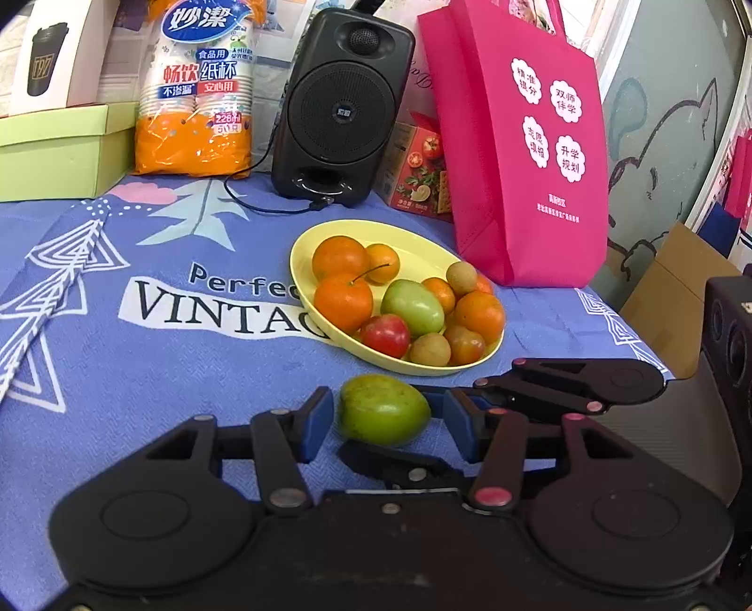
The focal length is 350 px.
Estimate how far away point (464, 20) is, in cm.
32.0
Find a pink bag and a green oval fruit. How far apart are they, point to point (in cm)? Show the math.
Pink bag: pixel (518, 98), depth ≈ 36.5 cm
Green oval fruit: pixel (408, 300), depth ≈ 23.7 cm
Gap across the image ≈ 30.5 cm
Depth gap = 36.5 - 23.7 = 12.8 cm
Total distance = √(gap across the image² + depth gap²) = √(30.5² + 12.8²) = 33.1 cm
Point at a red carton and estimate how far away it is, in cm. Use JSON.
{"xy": [411, 179], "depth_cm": 42.1}
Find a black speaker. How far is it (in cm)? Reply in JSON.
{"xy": [348, 77], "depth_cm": 30.8}
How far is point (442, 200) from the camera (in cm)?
44.9
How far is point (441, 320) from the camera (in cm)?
24.3
